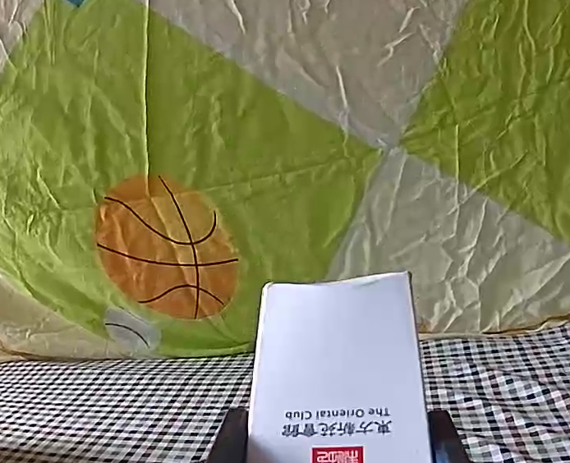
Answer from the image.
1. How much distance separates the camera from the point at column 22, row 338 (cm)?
Estimated at 56.7 centimetres.
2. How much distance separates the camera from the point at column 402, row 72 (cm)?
48.4 centimetres.
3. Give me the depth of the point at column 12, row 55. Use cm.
Maybe 50.2 centimetres.
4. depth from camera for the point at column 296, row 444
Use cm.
10.0 centimetres from the camera.
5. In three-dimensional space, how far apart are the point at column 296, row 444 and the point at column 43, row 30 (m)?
Best guess: 0.560 metres.
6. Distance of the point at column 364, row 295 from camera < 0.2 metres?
yes
